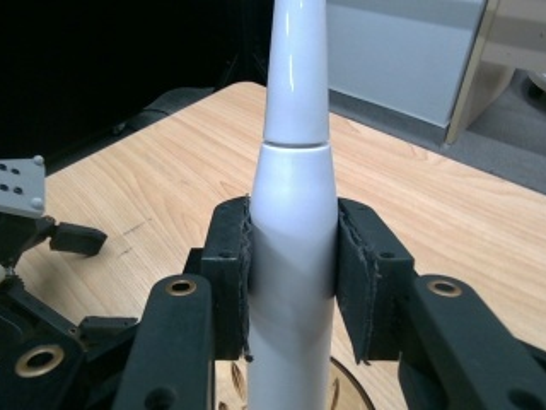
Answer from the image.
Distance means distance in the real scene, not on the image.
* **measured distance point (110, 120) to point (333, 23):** 912mm
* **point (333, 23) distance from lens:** 1385mm
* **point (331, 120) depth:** 452mm
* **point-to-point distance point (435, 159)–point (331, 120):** 129mm
